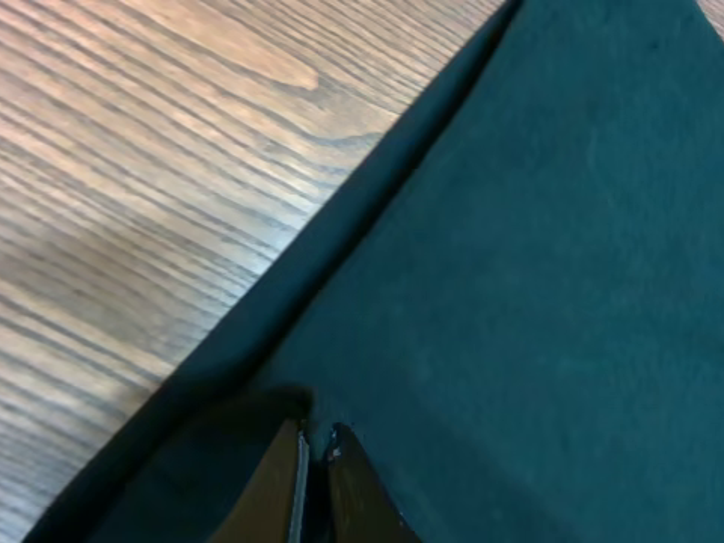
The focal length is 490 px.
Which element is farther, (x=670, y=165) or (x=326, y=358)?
(x=670, y=165)

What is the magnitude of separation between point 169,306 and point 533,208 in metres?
0.147

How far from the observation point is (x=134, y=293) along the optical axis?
15.7 centimetres

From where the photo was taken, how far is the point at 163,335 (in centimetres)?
15.8

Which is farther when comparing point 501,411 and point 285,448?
point 501,411

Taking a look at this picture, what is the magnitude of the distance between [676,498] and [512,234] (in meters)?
0.128

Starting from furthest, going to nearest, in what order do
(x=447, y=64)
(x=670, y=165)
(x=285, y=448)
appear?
1. (x=670, y=165)
2. (x=447, y=64)
3. (x=285, y=448)

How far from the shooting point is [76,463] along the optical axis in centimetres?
14.4

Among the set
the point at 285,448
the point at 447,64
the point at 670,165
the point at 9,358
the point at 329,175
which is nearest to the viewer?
the point at 285,448

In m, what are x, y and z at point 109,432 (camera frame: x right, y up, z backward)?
(-0.080, -0.051, -0.149)

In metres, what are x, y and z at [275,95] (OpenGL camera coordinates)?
(-0.033, 0.066, -0.183)

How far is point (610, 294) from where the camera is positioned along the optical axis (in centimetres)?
21.4

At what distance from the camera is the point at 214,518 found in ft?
0.505

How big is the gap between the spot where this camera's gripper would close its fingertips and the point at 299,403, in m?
0.076

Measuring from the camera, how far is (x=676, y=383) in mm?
219

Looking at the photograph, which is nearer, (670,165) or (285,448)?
(285,448)

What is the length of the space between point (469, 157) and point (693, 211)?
113 mm

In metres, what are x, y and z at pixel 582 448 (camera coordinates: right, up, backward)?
(0.086, -0.070, -0.200)

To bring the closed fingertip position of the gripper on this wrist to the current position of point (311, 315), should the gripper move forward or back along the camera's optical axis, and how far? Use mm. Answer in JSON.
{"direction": "forward", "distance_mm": 79}

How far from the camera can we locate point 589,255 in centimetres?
21.3

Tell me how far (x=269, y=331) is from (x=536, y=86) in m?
0.156

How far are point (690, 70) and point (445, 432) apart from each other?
0.693ft

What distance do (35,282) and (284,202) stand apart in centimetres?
8.7

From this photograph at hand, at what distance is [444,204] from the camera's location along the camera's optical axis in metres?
0.196

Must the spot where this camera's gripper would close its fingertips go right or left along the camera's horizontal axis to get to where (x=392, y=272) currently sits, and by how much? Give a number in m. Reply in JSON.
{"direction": "right", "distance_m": 0.020}

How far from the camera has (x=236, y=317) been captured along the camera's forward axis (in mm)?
167

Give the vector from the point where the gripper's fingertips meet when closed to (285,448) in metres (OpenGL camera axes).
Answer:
(-0.003, 0.005, 0.015)
